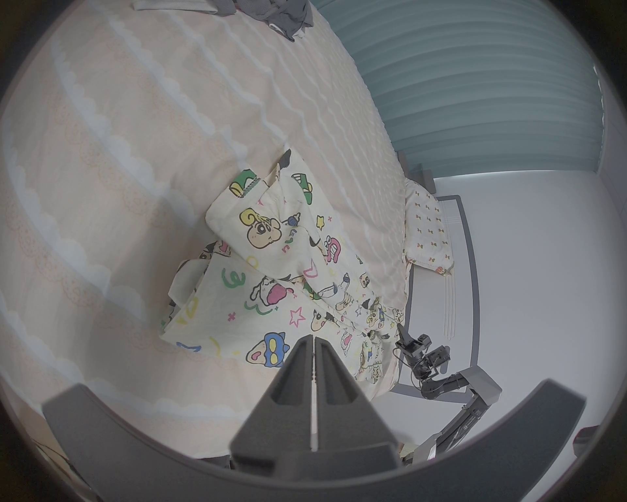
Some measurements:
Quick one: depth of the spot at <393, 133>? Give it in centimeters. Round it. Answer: The spot at <393, 133> sits about 115 cm away.
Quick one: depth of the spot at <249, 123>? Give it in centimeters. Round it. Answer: The spot at <249, 123> sits about 16 cm away.
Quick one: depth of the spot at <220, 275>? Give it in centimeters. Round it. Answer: The spot at <220, 275> sits about 11 cm away.
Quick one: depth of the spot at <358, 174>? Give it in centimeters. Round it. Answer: The spot at <358, 174> sits about 39 cm away.
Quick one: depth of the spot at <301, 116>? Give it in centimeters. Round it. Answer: The spot at <301, 116> sits about 23 cm away.
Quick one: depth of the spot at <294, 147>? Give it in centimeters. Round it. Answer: The spot at <294, 147> sits about 21 cm away.
